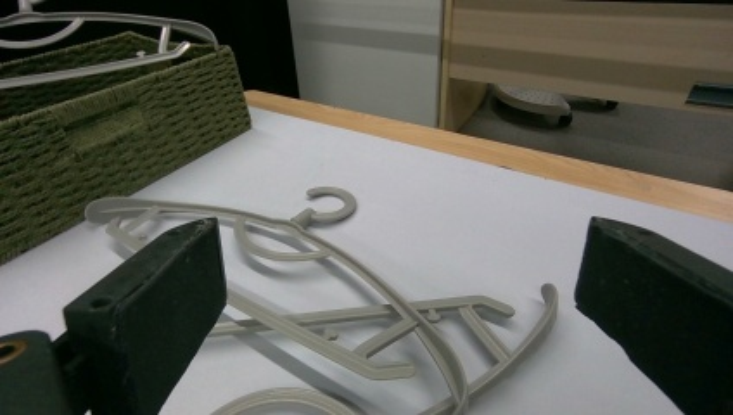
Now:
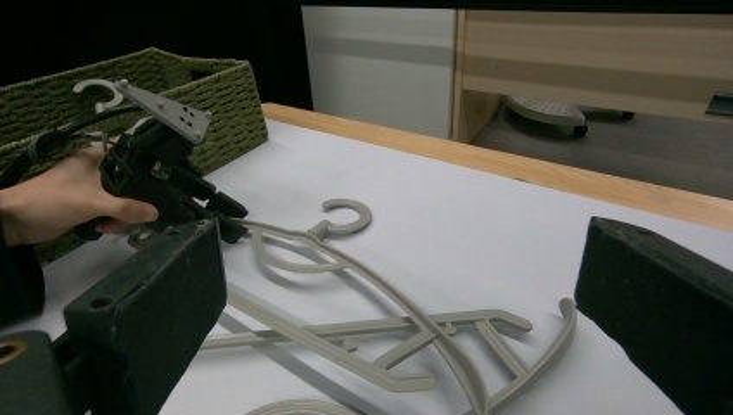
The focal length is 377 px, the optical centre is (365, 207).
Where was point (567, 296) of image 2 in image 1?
[550, 283]
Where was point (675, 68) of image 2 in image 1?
[657, 57]
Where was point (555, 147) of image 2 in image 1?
[541, 136]
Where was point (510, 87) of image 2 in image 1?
[497, 76]
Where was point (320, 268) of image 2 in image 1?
[303, 257]
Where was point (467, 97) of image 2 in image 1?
[454, 86]
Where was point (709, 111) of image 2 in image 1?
[689, 101]
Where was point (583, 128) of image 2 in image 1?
[568, 118]
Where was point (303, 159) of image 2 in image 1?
[287, 147]
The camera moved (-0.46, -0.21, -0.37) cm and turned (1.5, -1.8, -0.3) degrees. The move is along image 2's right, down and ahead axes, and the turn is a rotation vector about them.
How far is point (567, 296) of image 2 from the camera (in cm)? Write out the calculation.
In image 1: (550, 283)
Lens distortion: small
Without the rotation = (550, 283) rotated by (-1.5, 1.8, 0.3) degrees = (566, 296)
Parallax in x = 566 − 567 = -1 px, too small to triangulate
Depth ≈ 30.3 cm
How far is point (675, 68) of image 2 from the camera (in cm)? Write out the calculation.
In image 1: (657, 57)
Lens distortion: small
Without the rotation = (657, 57) rotated by (-1.5, 1.8, 0.3) degrees = (674, 66)
Parallax in y = 66 − 68 = -2 px, too small to triangulate
Depth ≈ 111.3 cm
